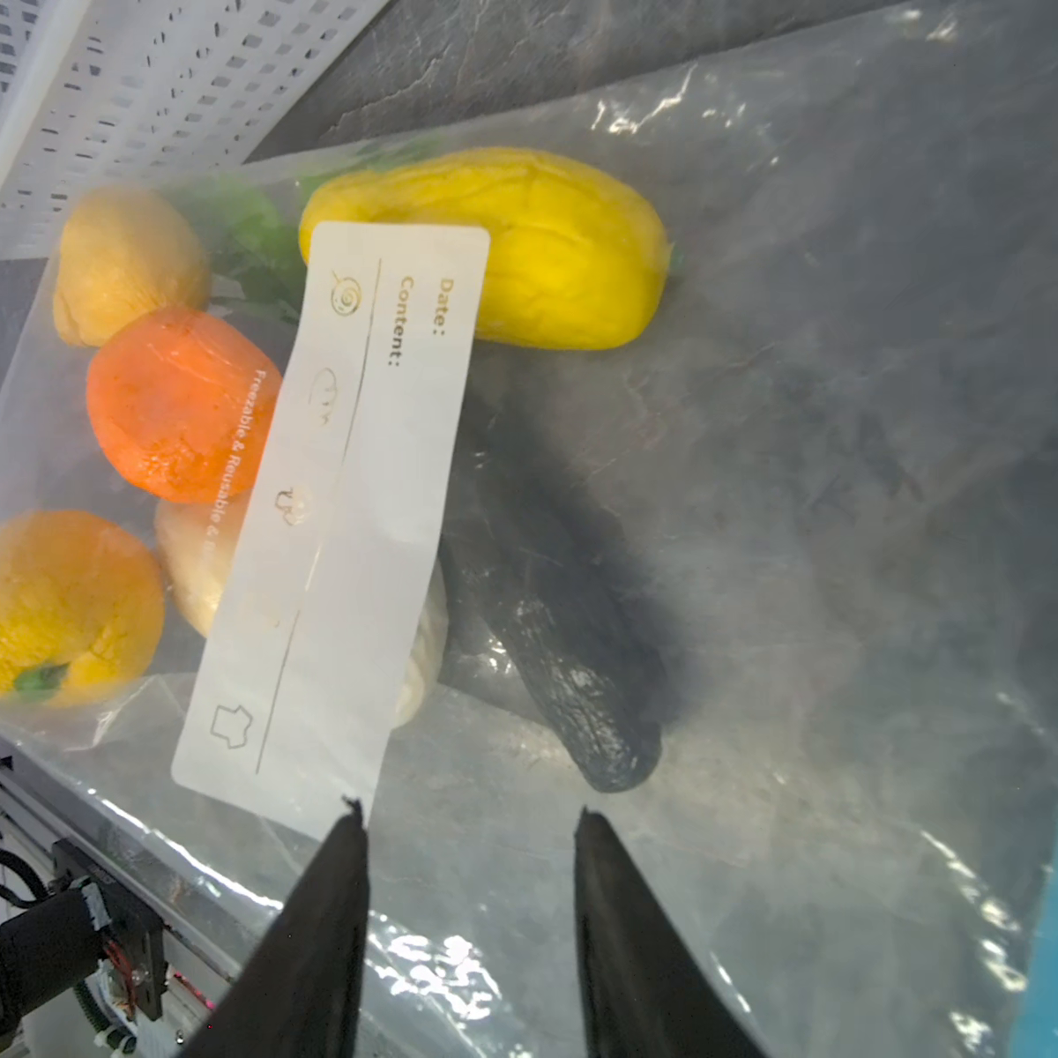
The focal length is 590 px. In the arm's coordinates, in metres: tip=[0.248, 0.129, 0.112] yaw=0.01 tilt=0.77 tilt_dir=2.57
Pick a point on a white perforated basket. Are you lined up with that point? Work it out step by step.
White perforated basket: pixel (44, 97)
Spot straight below the gripper: (681, 668)
Gap right in the image ≈ -0.156 m
Gap up in the image ≈ 0.158 m
Image right, in the arm's axes = (cos(yaw), sin(yaw)) = (cos(0.01), sin(0.01)) = (1.000, 0.010)
Image up, in the arm's axes = (-sin(yaw), cos(yaw)) = (-0.010, 1.000)
Move = gap right * image right + gap up * image up = -0.156 * (1.000, 0.010) + 0.158 * (-0.010, 1.000) = (-0.158, 0.156) m
Goal = tip + move = (0.248, 0.129) + (-0.158, 0.156) = (0.090, 0.285) m
Distance to move = sqrt((-0.158)^2 + 0.156^2) = 0.222 m
Lined up (within 0.02 m)? 0.222 >= 0.02, so no
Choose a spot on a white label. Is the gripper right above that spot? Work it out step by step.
White label: pixel (309, 644)
Spot straight below the gripper: (681, 668)
Gap right in the image ≈ -0.063 m
Gap up in the image ≈ 0.015 m
Image right, in the arm's axes = (cos(yaw), sin(yaw)) = (cos(0.01), sin(0.01)) = (1.000, 0.010)
Image up, in the arm's axes = (-sin(yaw), cos(yaw)) = (-0.010, 1.000)
Move = gap right * image right + gap up * image up = -0.063 * (1.000, 0.010) + 0.015 * (-0.010, 1.000) = (-0.063, 0.014) m
Goal = tip + move = (0.248, 0.129) + (-0.063, 0.014) = (0.185, 0.143) m
Distance to move = sqrt((-0.063)^2 + 0.014^2) = 0.065 m
Lined up (within 0.02 m)? 0.065 >= 0.02, so no
